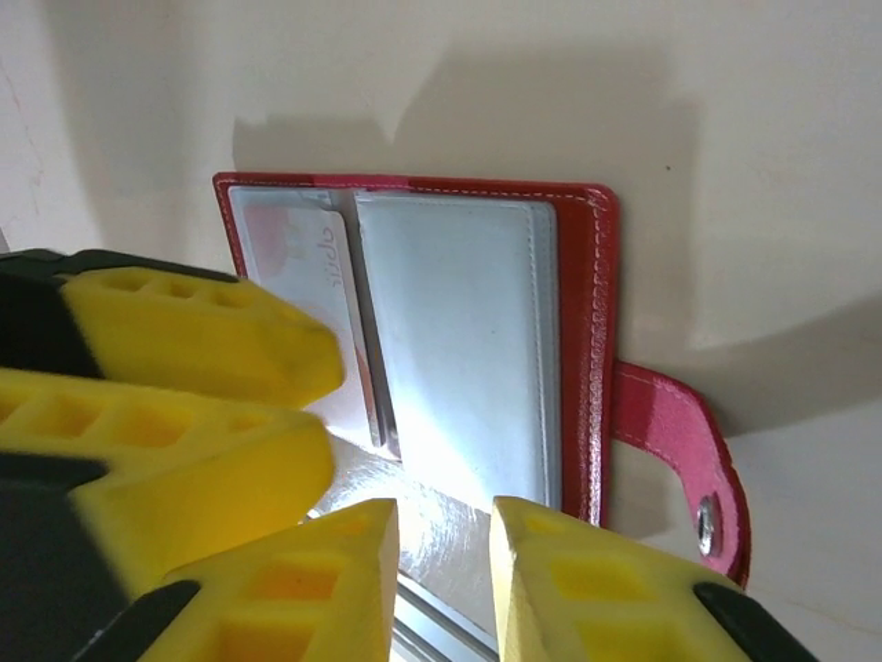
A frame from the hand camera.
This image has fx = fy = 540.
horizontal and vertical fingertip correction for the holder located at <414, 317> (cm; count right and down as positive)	(-0.9, -0.6)
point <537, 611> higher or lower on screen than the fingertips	lower
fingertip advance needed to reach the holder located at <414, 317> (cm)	7.0
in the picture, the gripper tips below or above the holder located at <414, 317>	below
